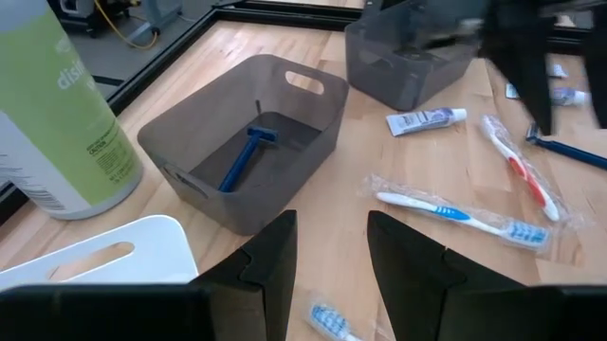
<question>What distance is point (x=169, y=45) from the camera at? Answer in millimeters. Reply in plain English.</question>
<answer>Point (x=169, y=45) appears at a camera distance of 537 mm.</answer>
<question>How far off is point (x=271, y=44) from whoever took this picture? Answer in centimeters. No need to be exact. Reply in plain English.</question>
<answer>The z-distance from the camera to point (x=271, y=44) is 57 cm.</answer>
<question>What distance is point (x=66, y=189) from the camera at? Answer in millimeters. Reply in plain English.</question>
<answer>In this image, the depth of point (x=66, y=189) is roughly 285 mm.</answer>
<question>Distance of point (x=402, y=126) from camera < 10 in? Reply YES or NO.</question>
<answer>NO</answer>
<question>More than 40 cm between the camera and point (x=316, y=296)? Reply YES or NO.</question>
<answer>NO</answer>
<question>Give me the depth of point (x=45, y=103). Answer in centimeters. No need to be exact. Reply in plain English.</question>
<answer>Point (x=45, y=103) lies at roughly 24 cm from the camera.</answer>
